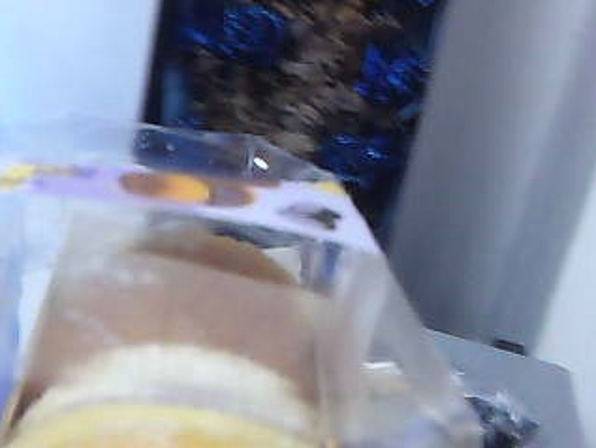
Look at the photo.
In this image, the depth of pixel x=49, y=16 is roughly 782 millimeters.
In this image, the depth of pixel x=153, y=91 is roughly 654 millimeters.
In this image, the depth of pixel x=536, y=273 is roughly 665 millimeters.
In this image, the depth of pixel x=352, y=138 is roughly 650 millimeters.
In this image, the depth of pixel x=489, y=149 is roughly 759 millimeters.
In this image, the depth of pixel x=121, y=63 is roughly 790 millimeters.
